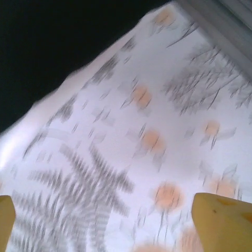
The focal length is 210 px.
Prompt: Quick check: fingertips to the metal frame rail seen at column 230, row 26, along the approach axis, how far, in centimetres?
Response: About 7.9 cm along the axis.

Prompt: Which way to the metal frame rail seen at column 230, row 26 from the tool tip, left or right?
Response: Right, I think.

